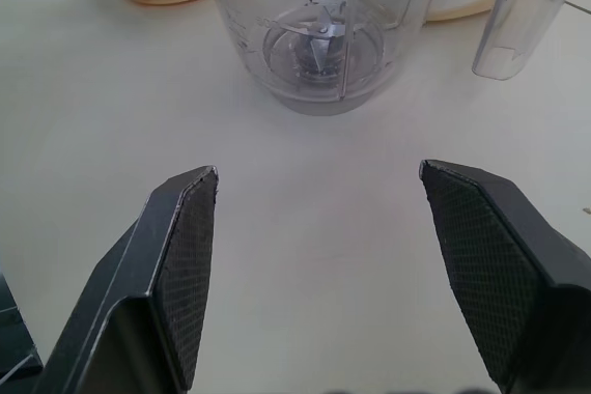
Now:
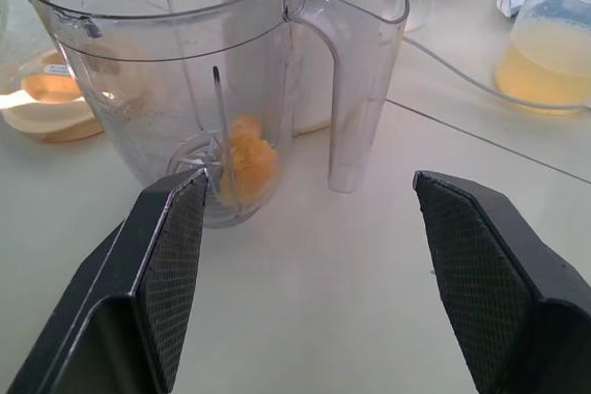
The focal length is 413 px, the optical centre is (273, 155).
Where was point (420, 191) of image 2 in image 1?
on the gripper
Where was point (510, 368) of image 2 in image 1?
on the gripper
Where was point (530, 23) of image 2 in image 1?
out of view
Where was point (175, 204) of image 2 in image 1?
on the gripper
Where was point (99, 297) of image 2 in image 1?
on the gripper
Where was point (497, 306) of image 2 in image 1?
on the gripper
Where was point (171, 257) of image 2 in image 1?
on the gripper
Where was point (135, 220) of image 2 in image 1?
on the gripper
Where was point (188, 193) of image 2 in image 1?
on the gripper
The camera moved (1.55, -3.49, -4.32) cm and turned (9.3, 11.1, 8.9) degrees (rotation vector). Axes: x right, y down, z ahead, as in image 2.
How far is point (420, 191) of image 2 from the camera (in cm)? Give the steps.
Same point in image 1: it moves with the camera, so can't triangulate
Depth: about 9.8 cm
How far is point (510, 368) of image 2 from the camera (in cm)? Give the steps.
Same point in image 1: it moves with the camera, so can't triangulate
Depth: about 6.3 cm
